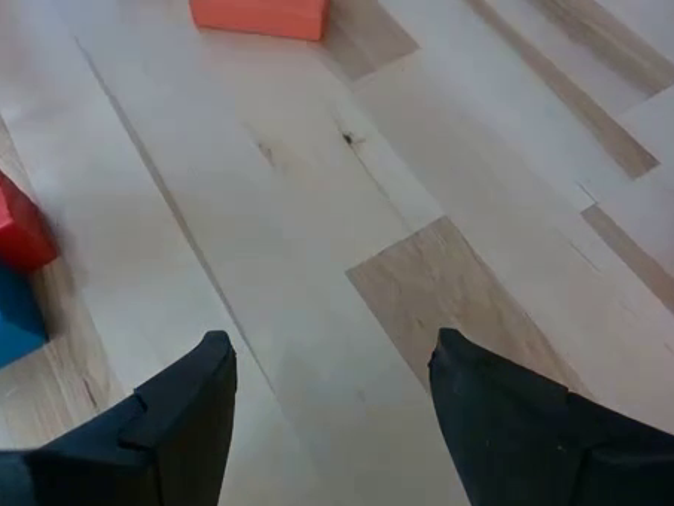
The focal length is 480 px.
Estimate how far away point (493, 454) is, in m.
0.079
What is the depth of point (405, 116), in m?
0.201
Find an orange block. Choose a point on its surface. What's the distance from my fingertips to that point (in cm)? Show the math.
Where the fingertips would meet: at (331, 357), depth ≈ 11.0 cm
Orange block: at (290, 24), depth ≈ 21.2 cm
Forward = object depth - fingertip depth = 21.2 - 11.0 = 10.2 cm
Right of the fingertips ≈ -0.8 cm
Down from the fingertips ≈ -12.9 cm
Distance = √(forward² + right² + down²) = √(10.2² + (-0.8)² + (-12.9)²) = 16.5 cm
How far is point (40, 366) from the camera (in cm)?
16.5
